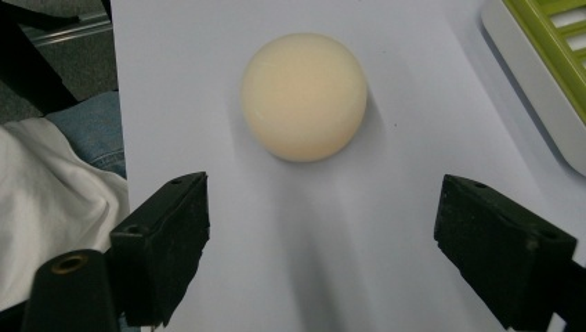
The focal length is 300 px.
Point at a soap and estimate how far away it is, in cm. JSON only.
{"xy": [303, 94], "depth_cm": 14.1}
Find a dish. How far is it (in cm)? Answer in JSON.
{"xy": [546, 75], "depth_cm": 15.1}
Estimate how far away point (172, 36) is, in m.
0.207
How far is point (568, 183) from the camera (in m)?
0.158
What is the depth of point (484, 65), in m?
0.183
